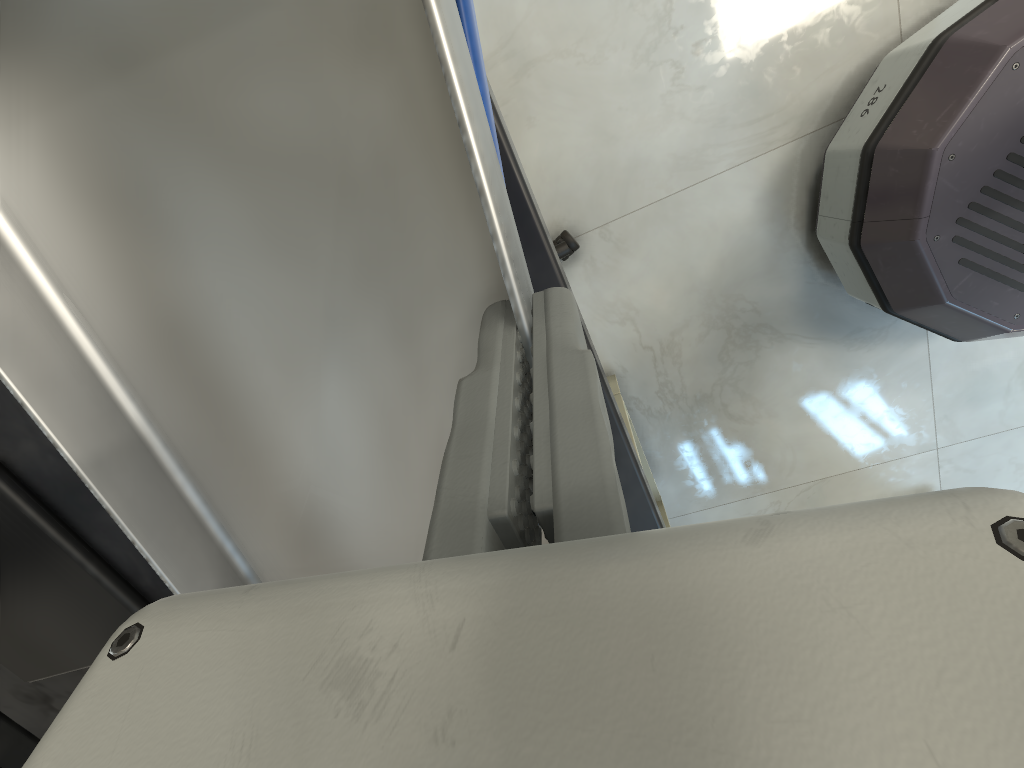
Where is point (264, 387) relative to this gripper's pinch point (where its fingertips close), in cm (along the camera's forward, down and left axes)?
(1.4, 2.9, 9.4)

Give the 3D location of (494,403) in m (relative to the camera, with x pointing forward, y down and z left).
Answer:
(0.090, 0.004, 0.004)

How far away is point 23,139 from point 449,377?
141 mm

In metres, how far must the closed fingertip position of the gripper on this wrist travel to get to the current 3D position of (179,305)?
0.117

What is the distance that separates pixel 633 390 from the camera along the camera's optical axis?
42.49 inches

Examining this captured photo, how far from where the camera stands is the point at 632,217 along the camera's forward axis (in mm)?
913

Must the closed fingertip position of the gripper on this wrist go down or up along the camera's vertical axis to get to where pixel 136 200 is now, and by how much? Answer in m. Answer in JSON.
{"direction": "up", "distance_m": 0.027}

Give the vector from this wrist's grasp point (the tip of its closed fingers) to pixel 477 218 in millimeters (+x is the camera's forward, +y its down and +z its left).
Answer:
(-18, -18, 17)

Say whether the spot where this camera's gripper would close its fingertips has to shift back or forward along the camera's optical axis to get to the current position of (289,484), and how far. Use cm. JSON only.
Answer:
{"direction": "forward", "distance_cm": 3.2}

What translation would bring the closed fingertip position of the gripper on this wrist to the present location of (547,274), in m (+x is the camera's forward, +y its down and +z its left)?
(0.054, -0.020, -0.008)

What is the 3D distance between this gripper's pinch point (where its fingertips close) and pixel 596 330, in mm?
904

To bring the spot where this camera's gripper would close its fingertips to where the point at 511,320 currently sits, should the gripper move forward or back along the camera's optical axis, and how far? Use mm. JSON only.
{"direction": "back", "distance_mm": 29}

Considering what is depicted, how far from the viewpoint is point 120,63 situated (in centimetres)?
11.9

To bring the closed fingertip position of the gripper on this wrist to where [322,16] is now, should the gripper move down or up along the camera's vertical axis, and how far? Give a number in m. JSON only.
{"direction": "up", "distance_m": 0.062}

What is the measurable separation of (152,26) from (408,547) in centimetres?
17.9

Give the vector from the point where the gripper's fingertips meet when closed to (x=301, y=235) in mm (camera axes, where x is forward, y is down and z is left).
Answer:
(-10, -16, 70)

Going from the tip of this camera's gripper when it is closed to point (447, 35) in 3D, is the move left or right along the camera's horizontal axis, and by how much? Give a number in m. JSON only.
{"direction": "left", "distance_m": 0.020}

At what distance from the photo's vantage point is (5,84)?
12.4 centimetres

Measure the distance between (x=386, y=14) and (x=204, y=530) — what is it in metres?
0.194

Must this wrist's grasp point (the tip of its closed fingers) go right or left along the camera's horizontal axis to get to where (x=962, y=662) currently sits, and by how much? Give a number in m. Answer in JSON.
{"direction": "right", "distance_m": 0.025}
